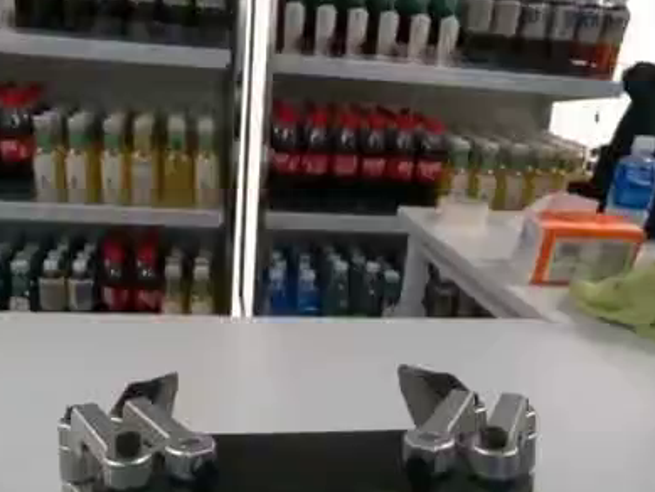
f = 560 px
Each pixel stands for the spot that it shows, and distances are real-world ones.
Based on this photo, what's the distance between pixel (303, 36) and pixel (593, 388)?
That's roughly 1035 millimeters.
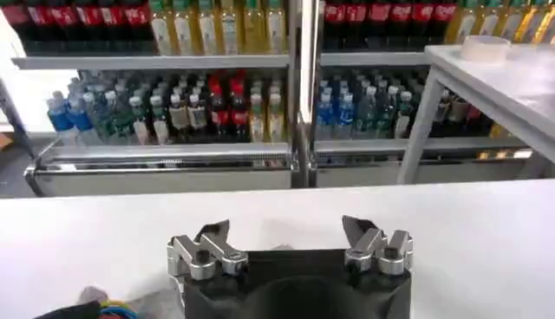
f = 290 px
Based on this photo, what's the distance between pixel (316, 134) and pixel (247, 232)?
That's roughly 876 millimeters.
